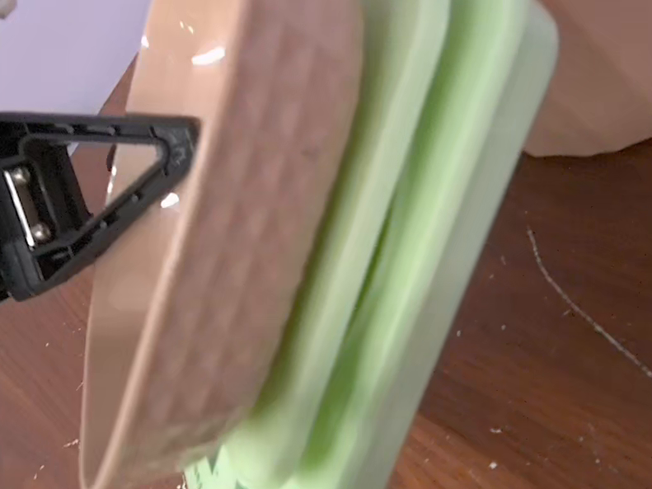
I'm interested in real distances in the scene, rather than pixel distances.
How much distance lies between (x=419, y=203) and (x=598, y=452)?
183 millimetres

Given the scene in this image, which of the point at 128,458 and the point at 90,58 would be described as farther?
the point at 90,58

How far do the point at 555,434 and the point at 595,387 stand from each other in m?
0.025

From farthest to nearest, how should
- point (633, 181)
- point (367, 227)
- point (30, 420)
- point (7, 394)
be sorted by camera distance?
1. point (7, 394)
2. point (30, 420)
3. point (633, 181)
4. point (367, 227)

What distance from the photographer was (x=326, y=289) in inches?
4.70

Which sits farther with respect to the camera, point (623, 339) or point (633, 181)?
point (633, 181)

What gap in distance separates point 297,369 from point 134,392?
3.9cm

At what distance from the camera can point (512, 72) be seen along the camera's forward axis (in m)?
0.111

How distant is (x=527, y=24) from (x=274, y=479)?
0.103 m

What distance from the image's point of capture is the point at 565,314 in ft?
0.921

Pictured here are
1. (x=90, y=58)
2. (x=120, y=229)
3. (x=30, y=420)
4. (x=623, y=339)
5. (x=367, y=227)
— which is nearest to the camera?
(x=367, y=227)

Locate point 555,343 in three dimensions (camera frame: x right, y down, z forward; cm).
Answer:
(10.0, 4.2, 27.7)

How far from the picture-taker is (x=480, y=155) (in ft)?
0.373

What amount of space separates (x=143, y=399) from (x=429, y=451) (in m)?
0.210

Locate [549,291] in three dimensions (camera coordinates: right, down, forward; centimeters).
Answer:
(10.2, 2.0, 28.9)

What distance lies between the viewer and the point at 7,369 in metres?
0.496

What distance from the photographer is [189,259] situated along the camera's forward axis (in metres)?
0.093

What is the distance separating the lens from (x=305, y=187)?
108mm

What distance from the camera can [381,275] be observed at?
12.3 cm

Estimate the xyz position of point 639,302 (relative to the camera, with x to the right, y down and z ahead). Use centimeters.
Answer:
(13.1, 2.3, 26.9)

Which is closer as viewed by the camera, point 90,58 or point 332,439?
point 332,439

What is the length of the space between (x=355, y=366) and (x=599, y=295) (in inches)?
7.44

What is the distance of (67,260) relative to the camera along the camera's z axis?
20.1cm
